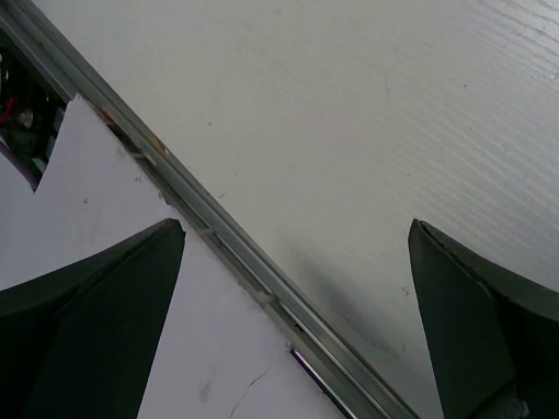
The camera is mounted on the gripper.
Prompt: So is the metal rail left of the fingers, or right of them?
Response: right

